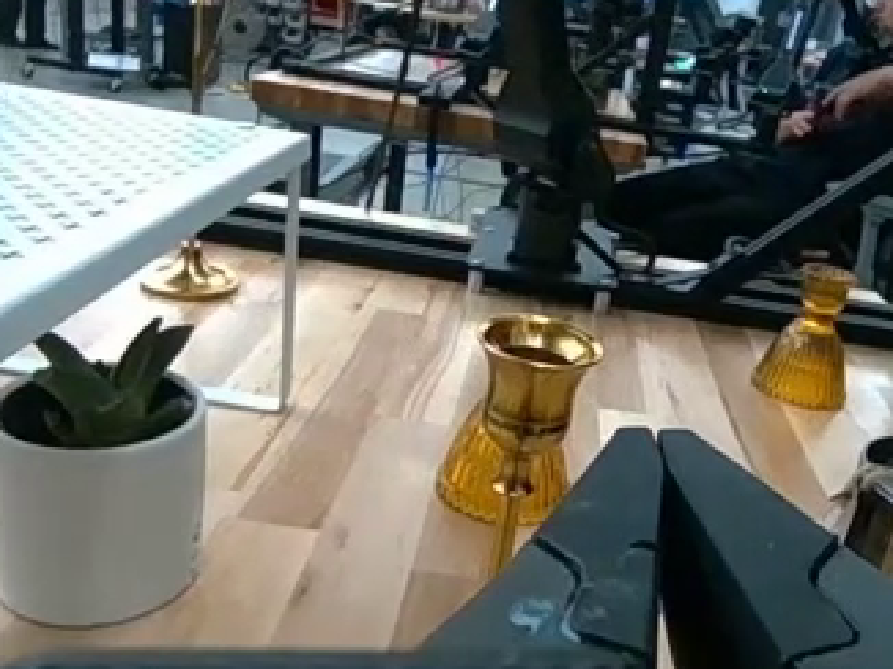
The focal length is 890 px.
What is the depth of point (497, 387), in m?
0.234
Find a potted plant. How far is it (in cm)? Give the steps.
Location: (91, 431)
Edge pixels: (87, 356), (113, 621)
Size in the image = √((113 - 87)² + (621 - 356)²) = 266 px
True size ≈ 10.0 cm
Distance from the camera = focal length × true size / size in the image = 890 × 10.0 / 266 = 33.5 cm
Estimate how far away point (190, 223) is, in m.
0.314
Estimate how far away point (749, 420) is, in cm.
60.7
